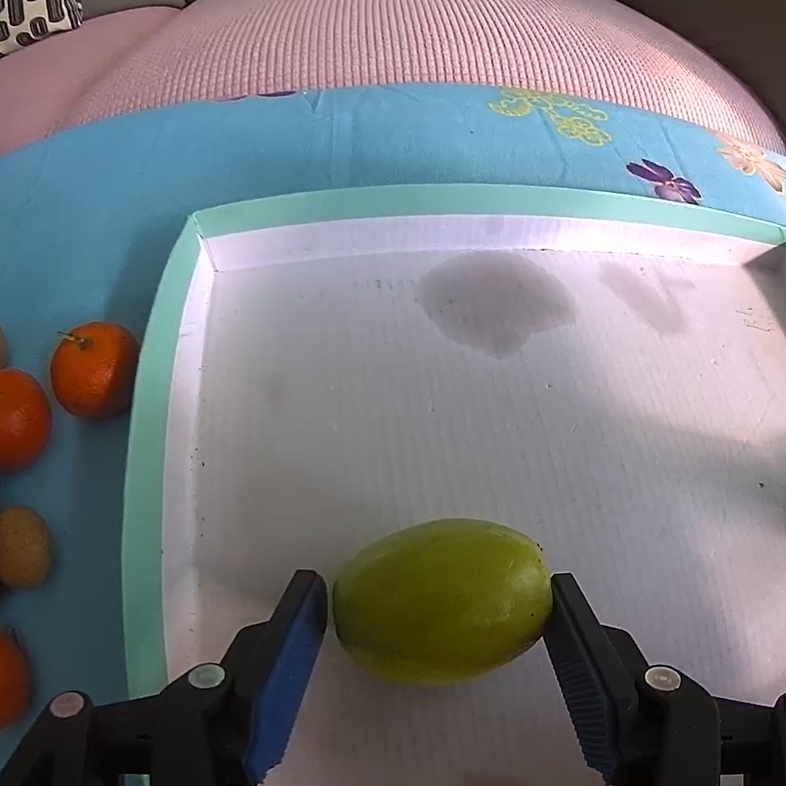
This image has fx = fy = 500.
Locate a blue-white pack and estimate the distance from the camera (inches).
This image doesn't seem to have a blue-white pack in it.
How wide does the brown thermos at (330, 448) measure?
This photo doesn't show any brown thermos.
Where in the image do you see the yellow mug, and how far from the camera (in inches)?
I can't answer that: there isn't a yellow mug in the photo.
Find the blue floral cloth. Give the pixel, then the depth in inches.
(41, 223), 7.5 inches
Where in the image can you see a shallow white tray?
(581, 397)
